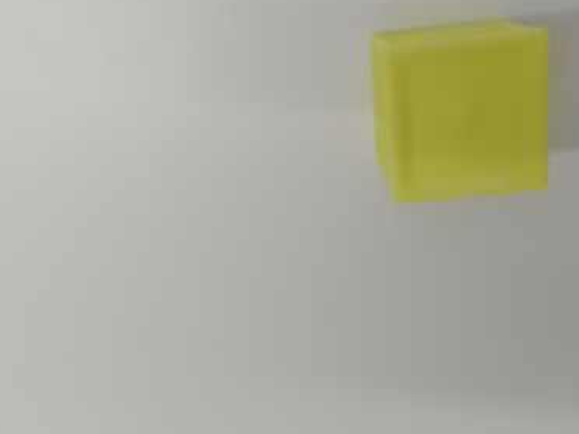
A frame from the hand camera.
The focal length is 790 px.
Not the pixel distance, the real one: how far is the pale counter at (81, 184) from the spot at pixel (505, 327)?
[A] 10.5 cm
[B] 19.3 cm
B
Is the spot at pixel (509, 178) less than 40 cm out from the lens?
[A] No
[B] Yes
B
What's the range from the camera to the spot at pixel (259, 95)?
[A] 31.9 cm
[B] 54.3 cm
A
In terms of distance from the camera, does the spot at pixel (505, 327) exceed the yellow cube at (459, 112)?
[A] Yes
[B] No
A
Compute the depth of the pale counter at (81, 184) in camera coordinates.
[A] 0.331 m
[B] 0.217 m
A
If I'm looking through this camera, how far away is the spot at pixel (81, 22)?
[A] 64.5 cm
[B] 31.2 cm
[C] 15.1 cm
B
